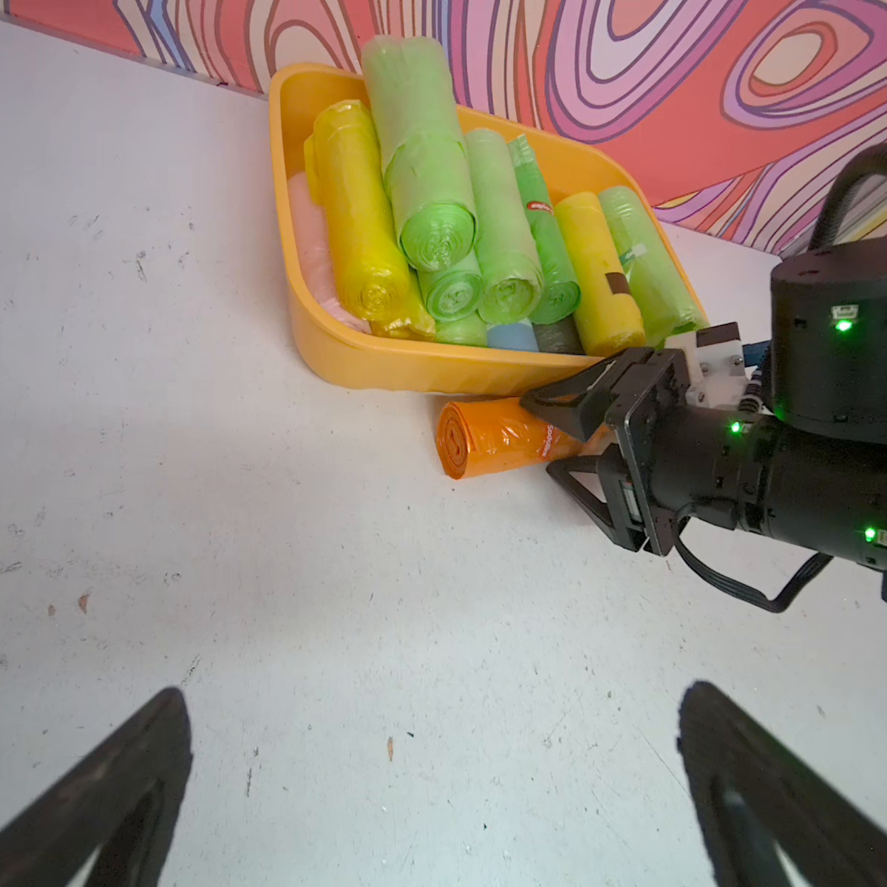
1. Question for the scene: gripper goes 13 cm ahead in its facing direction — is the light green roll at pixel (508,256) still beyond it? Reply YES or NO.
YES
2. which way in the cam pic up or down so the jaws face the light green roll at pixel (508,256)
Tell me briefly.
Looks like up.
3. Say how far the tool tip is from the orange roll at pixel (494,438). Measure in centimeters. Tell me briefly.
The orange roll at pixel (494,438) is 22.6 cm away.
4. how far in front of the tool tip is the shallow orange-yellow plastic storage tub at pixel (355,358), along the approach
Measure in centimeters. Tell me briefly.
Looks like 21.0 cm.
5. Align with the shallow orange-yellow plastic storage tub at pixel (355,358): left or right? Tell me briefly.
From what I can see, left.
